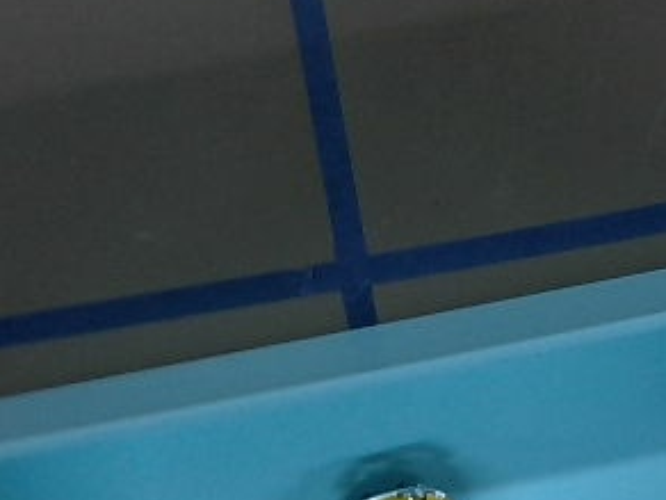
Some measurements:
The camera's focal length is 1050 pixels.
The spot at pixel column 172, row 19 sits 14.1in from the camera.
As the crow flies, the spot at pixel column 179, row 471 to the spot at pixel column 21, row 190 is 4.3in.
The vector from the spot at pixel column 60, row 400 to the spot at pixel column 350, row 302 has a length of 3.9in.
The camera is separated from the spot at pixel column 179, row 471 by 14.7in.
